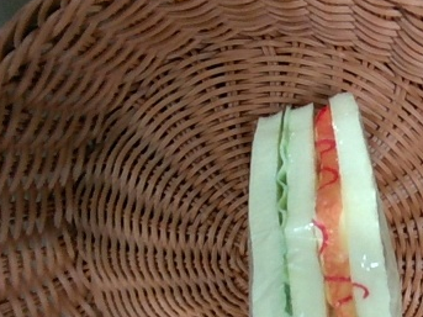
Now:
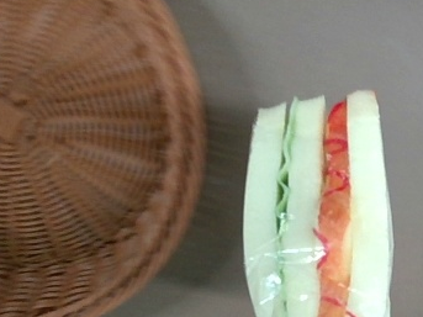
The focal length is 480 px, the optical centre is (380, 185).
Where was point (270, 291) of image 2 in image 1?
moved
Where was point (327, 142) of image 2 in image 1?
moved
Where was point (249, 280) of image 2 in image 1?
moved
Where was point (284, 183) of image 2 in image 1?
moved
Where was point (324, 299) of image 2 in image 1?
moved
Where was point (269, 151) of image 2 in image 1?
moved
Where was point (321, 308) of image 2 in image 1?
moved
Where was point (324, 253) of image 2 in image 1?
moved
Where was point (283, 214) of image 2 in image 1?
moved
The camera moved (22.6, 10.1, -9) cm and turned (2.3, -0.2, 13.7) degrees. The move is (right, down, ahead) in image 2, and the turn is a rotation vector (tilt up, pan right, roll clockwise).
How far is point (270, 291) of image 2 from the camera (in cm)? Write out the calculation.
In image 1: it moved, so can't triangulate
Depth ≈ 13.1 cm
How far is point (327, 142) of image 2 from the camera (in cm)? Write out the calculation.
In image 1: it moved, so can't triangulate
Depth ≈ 14.5 cm
